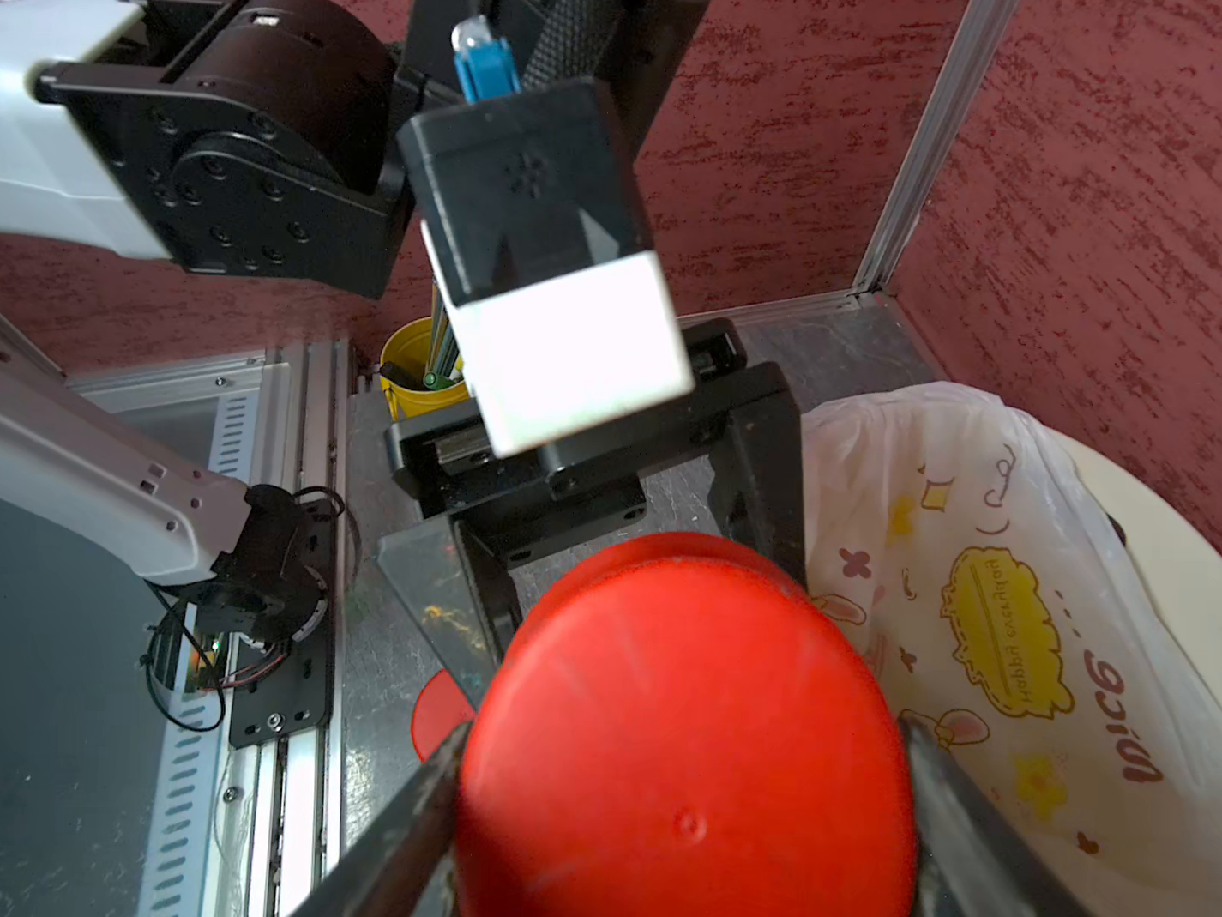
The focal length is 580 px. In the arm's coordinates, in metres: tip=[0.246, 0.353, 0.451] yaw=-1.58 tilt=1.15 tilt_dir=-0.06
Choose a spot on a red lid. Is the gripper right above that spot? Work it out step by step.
Red lid: pixel (689, 810)
Going straight down, the gripper lands at: (680, 762)
Gap right in the picture ≈ -0.001 m
Gap up in the picture ≈ -0.009 m
Picture right, in the arm's axes = (cos(yaw), sin(yaw)) = (cos(-1.58), sin(-1.58)) = (-0.009, -1.000)
Picture up, in the arm's axes = (-sin(yaw), cos(yaw)) = (1.000, -0.009)
Move = gap right · picture right + gap up · picture up = -0.001 · (-0.009, -1.000) + (-0.009) · (1.000, -0.009) = (-0.009, 0.001) m
Goal = tip + move = (0.246, 0.353) + (-0.009, 0.001) = (0.237, 0.354) m
Length of the move = √((-0.009)² + 0.001²) = 0.009 m
Lined up (within 0.02 m)? 0.009 < 0.02, so yes
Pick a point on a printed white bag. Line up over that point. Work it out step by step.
Printed white bag: pixel (969, 566)
Going straight down, the gripper lands at: (680, 762)
Gap right in the picture ≈ 0.203 m
Gap up in the picture ≈ 0.146 m
Picture right, in the arm's axes = (cos(yaw), sin(yaw)) = (cos(-1.58), sin(-1.58)) = (-0.009, -1.000)
Picture up, in the arm's axes = (-sin(yaw), cos(yaw)) = (1.000, -0.009)
Move = gap right · picture right + gap up · picture up = 0.203 · (-0.009, -1.000) + 0.146 · (1.000, -0.009) = (0.144, -0.204) m
Goal = tip + move = (0.246, 0.353) + (0.144, -0.204) = (0.390, 0.149) m
Length of the move = √(0.144² + (-0.204)²) = 0.250 m
Lined up before the move (within 0.02 m)? 0.250 ≥ 0.02, so no
